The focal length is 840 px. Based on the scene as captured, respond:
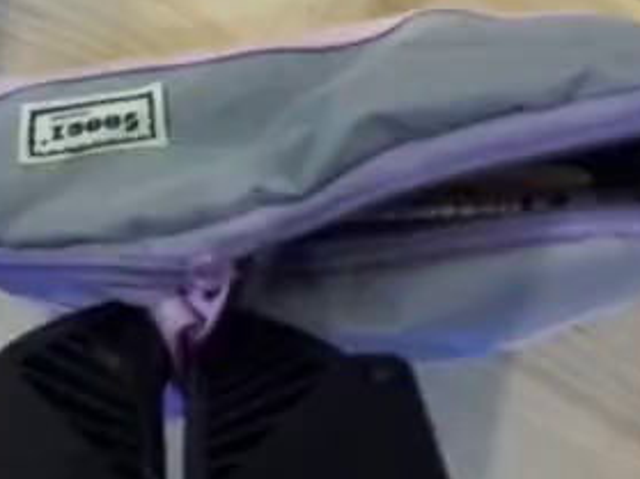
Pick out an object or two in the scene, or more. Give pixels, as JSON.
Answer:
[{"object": "bag", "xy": [342, 143]}, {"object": "small white label", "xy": [90, 124]}]

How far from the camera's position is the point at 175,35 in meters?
0.267

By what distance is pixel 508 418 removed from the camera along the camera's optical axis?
28.4 centimetres

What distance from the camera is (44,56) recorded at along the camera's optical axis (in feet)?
0.875

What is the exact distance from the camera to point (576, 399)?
28.4cm

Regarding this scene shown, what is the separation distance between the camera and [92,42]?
0.874ft

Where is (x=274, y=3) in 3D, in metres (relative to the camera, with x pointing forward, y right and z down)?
(0.266, -0.015, -0.074)

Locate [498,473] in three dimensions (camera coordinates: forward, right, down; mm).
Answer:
(287, 57, 76)

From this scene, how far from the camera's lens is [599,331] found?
28.1 cm

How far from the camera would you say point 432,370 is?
282 mm

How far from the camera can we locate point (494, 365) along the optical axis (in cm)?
28.2
